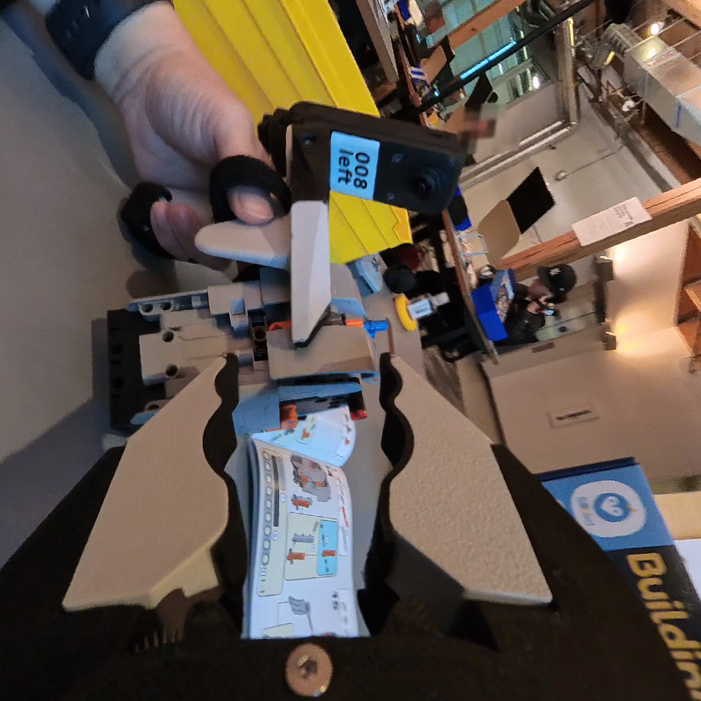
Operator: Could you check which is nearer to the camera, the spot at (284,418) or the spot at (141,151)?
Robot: The spot at (284,418)
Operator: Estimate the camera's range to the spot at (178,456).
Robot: 0.083 metres
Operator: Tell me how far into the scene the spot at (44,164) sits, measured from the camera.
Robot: 0.199 metres
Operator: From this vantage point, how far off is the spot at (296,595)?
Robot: 0.246 metres
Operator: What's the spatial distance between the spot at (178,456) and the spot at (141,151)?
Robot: 0.209 metres
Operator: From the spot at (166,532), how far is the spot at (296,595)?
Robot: 0.222 metres
